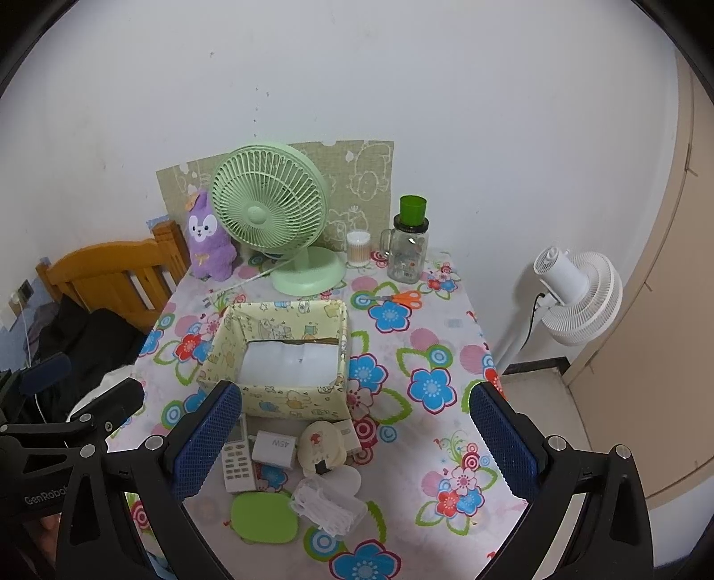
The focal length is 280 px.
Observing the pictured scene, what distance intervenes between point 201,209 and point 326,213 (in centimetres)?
35.7

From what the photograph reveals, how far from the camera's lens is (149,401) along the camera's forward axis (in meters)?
0.382

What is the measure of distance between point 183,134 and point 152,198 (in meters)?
0.213

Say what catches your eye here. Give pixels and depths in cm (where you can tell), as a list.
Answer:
- yellow patterned box (286, 404): 33.3 cm
- flat green oval case (263, 518): 26.3 cm
- white remote (238, 460): 31.2 cm
- clear plastic case (330, 502)
- cream round case (320, 449): 32.1 cm

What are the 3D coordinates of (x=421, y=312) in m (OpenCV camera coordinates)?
(0.132, 0.014, 0.541)

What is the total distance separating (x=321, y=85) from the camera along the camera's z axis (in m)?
0.431

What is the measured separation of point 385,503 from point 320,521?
8.9 centimetres

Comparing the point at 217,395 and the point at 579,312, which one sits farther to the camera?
the point at 579,312

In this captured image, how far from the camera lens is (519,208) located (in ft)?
2.035

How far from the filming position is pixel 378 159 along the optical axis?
553 millimetres

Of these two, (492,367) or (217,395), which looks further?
(492,367)

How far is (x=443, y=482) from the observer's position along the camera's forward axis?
30.4 centimetres

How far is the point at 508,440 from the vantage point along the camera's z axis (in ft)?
0.239

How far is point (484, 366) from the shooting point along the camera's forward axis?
440mm

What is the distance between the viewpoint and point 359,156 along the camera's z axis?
1.799 ft

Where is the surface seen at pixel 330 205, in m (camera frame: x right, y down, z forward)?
(-0.058, -0.240, 0.630)

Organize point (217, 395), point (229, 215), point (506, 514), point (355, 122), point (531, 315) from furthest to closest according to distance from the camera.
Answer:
point (531, 315) > point (355, 122) > point (229, 215) > point (506, 514) > point (217, 395)

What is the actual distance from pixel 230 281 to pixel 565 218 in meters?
0.970
